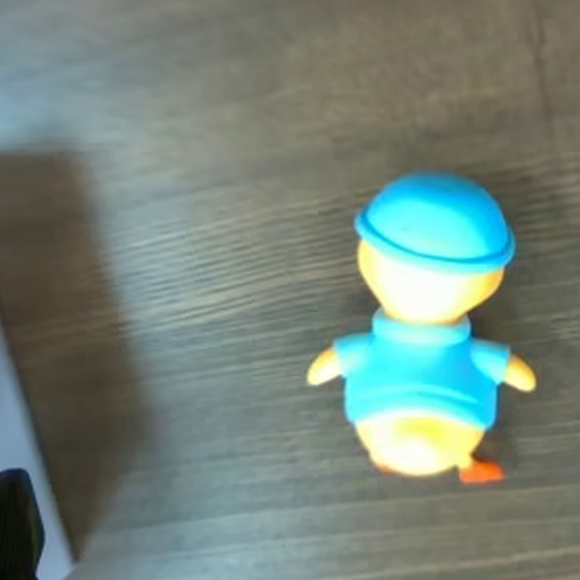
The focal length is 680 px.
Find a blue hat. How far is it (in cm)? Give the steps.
Location: (433, 219)
Endpoints: (371, 202), (514, 240)
Size in pixels = sqrt((514 - 371)^2 + (240 - 202)^2) = 148 px
Actual size ≈ 4.9 cm
Distance from the camera = focal length * actual size / size in pixels = 680 * 4.9 / 148 = 22.5 cm
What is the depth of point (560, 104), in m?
0.25
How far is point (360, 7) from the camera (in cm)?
25.4
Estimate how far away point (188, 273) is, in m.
0.27
